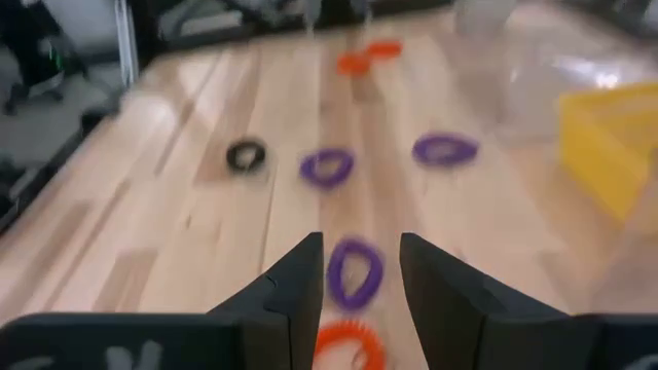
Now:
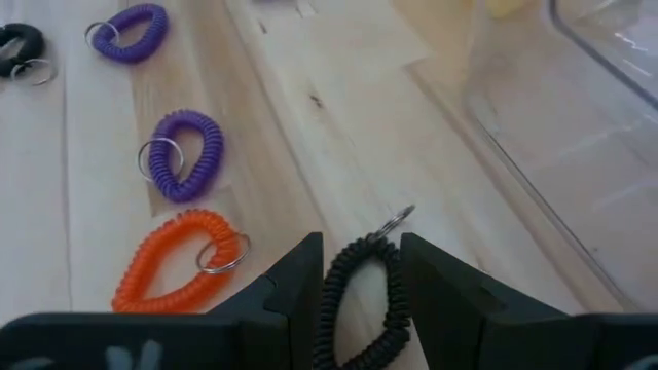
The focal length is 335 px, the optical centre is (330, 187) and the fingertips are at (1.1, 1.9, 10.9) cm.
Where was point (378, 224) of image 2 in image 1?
out of view
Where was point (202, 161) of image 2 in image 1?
[367, 282]
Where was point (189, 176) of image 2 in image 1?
[355, 291]
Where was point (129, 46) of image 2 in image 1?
[323, 174]
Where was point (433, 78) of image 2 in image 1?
[564, 274]
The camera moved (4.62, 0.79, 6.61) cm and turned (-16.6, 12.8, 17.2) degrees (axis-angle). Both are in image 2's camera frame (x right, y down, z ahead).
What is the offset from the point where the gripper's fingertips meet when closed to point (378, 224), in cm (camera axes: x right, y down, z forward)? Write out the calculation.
Match in image 1: out of view, so can't triangulate
Estimated depth ≈ 14.6 cm
Right of the camera = (x - centre x) × depth / focal length = (378 - 330) × 14.6 / 335 = 2.1 cm
Down from the camera = (y - centre y) × depth / focal length = (224 - 187) × 14.6 / 335 = 1.6 cm
Offset = (right, down, depth) - fingertips = (2.1, 1.6, 14.6) - (1.1, 1.9, 10.9) = (1.0, -0.3, 3.7) cm
Between the fingers? no
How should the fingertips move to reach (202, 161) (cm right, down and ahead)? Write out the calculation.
Match in image 1: (367, 282)
Lens distortion: small
Corrected for the turn = (367, 282) rotated by (16.6, -12.8, -17.2) degrees = (304, 180)
Disparity in x = 304 - 202 = 102 px
Pixels from centre = 304 - 330 = -26 px
Depth = (focal length × move right - pixels from centre × move ahead) / disparity = (335 × 4.62 - (-26) × 6.61) / 102 = (1547.7 - (-171.86)) / 102 = 1719.56 / 102 = 16.9 cm
Right of the camera = (x - centre x) × depth / focal length = (202 - 330) × 16.9 / 335 = -6.5 cm
Down from the camera = (y - centre y) × depth / focal length = (161 - 187) × 16.9 / 335 = -1.3 cm
Offset = (right, down, depth) - fingertips = (-6.5, -1.3, 16.9) - (1.1, 1.9, 10.9) = (-7.6, -3.2, 6.0) cm
Between the fingers? no
